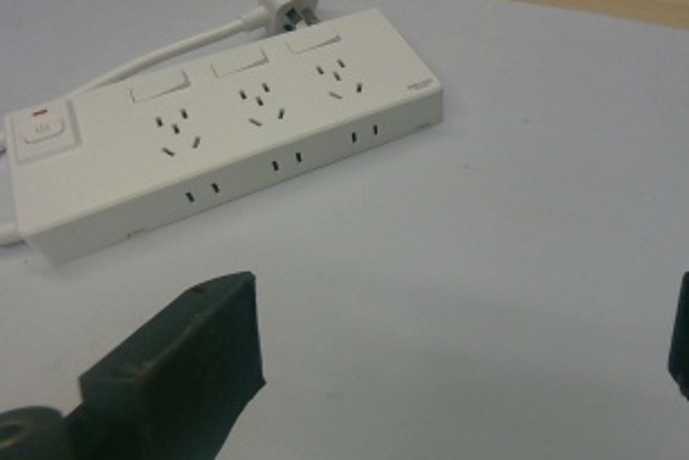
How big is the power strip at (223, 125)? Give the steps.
Actual span ≈ 20.9 cm
Endpoints: (14, 195), (419, 60)
Span in the image = √((419 - 14)² + (195 - 60)²) = 427 px
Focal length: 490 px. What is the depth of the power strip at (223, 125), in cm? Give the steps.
Depth = focal length × actual span / span in the image = 490 × 20.9 / 427 = 24.0 cm
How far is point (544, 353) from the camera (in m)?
0.211
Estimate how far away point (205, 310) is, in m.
0.078
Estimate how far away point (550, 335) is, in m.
0.216
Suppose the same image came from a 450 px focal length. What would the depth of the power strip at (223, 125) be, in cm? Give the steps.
Depth = focal length × actual span / span in the image = 450 × 20.9 / 427 = 22.0 cm
